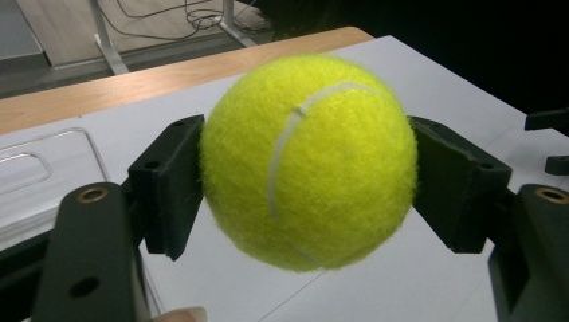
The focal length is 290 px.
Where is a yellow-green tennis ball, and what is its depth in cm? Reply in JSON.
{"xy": [309, 148], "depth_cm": 7.6}
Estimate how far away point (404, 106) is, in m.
0.453
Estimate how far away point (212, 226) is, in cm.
26.7
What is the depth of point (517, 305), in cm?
6.3
